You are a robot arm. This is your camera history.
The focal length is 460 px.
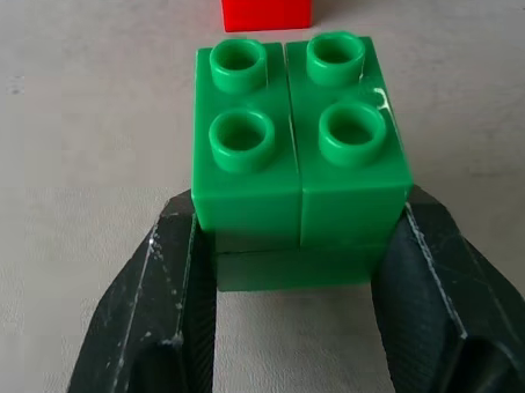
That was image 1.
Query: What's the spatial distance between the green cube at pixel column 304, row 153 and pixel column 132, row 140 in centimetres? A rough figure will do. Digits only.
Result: 8
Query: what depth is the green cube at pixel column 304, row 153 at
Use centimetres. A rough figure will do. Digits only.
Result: 7
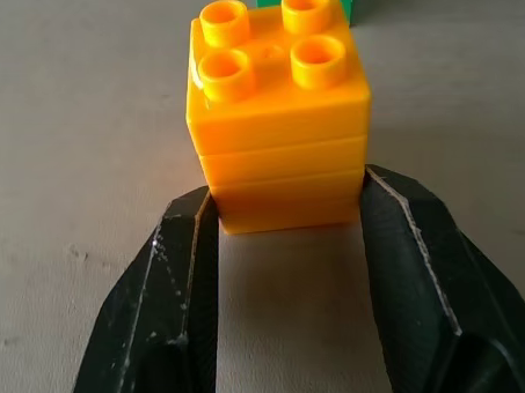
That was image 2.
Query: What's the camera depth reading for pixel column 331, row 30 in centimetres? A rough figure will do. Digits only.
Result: 9
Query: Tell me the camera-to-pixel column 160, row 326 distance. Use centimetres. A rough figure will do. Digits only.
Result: 6
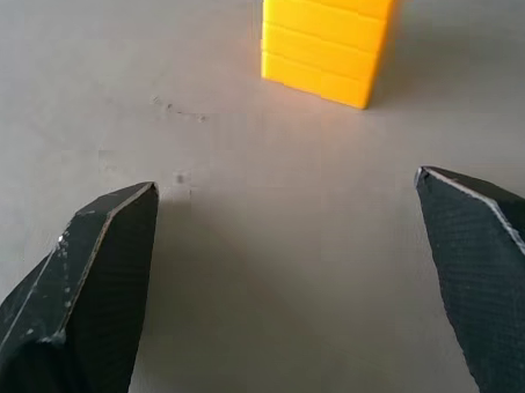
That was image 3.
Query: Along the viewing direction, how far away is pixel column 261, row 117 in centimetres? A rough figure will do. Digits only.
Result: 12
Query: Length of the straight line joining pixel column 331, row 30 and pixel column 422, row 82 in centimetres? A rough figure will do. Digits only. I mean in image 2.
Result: 5
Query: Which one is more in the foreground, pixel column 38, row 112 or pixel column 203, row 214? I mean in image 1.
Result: pixel column 203, row 214
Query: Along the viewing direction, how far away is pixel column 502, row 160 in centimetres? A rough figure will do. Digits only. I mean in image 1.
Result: 13
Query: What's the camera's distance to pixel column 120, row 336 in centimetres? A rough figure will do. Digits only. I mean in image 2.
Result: 6
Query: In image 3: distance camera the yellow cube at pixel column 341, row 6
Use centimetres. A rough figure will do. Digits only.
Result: 11
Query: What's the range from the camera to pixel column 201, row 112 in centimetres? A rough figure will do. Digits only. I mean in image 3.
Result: 12
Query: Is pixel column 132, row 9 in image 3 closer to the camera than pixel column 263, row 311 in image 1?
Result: No
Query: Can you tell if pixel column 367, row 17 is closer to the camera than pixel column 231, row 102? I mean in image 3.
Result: Yes
